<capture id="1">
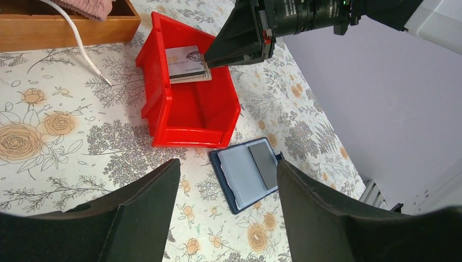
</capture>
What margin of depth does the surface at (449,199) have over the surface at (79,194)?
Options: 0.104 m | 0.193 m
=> 0.104 m
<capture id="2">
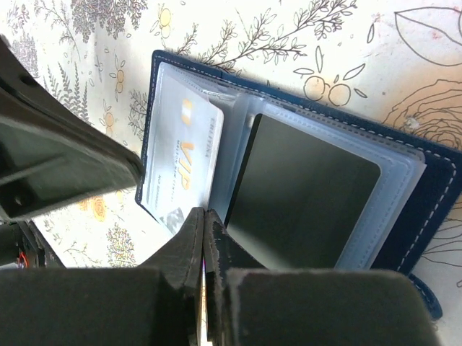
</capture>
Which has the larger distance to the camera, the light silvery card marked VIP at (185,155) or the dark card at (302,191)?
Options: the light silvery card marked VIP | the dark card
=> the light silvery card marked VIP
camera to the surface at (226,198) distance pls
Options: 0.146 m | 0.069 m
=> 0.146 m
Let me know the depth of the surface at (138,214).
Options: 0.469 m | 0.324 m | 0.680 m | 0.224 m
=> 0.224 m
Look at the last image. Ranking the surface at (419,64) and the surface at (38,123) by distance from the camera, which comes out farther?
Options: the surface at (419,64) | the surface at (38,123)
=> the surface at (38,123)
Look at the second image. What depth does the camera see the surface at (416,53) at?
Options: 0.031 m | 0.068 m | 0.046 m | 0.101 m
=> 0.101 m
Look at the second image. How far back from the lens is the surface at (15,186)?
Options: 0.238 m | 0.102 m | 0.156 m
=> 0.156 m
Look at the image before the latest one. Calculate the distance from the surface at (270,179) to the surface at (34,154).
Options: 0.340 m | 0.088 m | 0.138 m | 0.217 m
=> 0.340 m
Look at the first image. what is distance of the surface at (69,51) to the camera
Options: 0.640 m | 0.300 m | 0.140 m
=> 0.300 m
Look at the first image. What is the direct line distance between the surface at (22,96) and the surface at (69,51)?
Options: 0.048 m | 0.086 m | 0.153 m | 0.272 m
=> 0.086 m
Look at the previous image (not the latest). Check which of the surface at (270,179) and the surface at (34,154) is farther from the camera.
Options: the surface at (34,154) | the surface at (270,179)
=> the surface at (270,179)
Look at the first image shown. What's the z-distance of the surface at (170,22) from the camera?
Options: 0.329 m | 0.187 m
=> 0.329 m
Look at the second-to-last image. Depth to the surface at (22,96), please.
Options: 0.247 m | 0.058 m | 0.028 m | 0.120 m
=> 0.247 m
